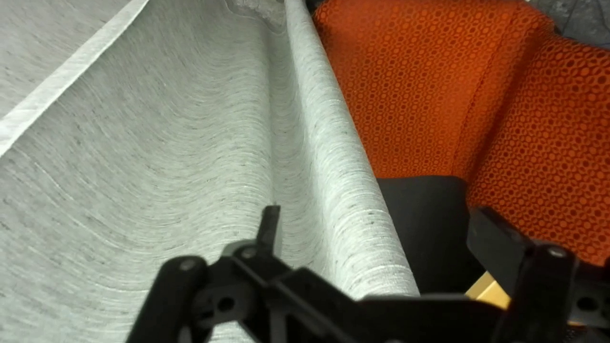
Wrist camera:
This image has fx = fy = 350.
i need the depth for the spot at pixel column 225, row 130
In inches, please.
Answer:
About 18.5 in
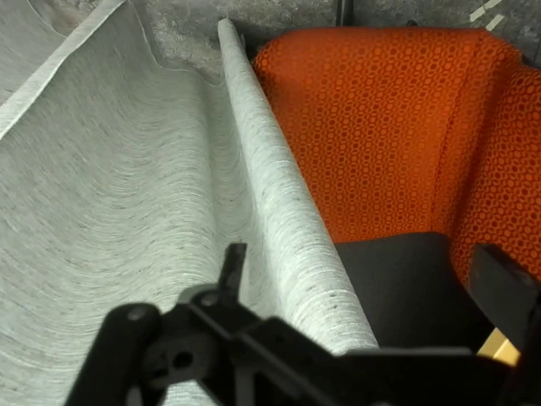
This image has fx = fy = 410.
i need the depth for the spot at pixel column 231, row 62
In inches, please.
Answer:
About 29.3 in
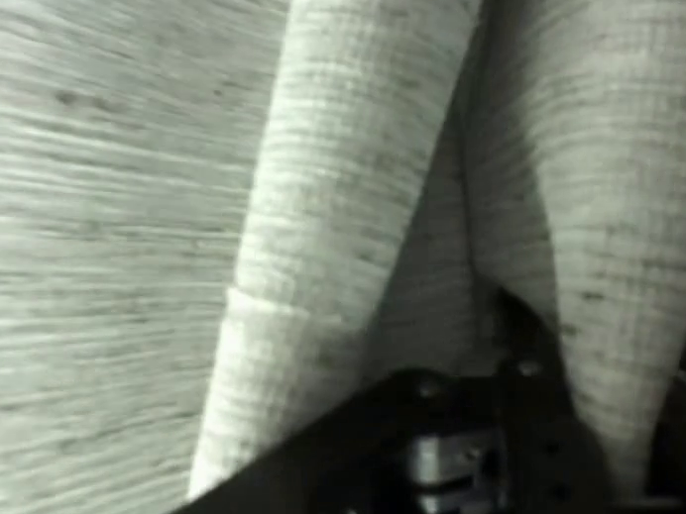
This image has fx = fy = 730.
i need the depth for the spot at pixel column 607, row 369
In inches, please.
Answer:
About 4.7 in
